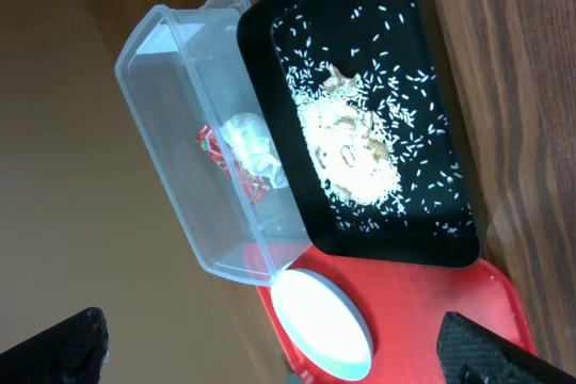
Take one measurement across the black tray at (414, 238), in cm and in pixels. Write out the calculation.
Actual span ≈ 17.4 cm
Edges: (280, 156), (444, 110)
Span in pixels = √((444 - 280)² + (156 - 110)²) = 170 px
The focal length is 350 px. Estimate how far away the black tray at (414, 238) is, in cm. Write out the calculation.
Distance from the camera = focal length · actual span / span in pixels = 350 · 17.4 / 170 = 35.8 cm
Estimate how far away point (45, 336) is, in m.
0.073
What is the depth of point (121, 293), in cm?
67.0
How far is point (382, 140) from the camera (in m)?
0.326
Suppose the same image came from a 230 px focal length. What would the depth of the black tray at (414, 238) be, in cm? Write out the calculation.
Distance from the camera = focal length · actual span / span in pixels = 230 · 17.4 / 170 = 23.5 cm
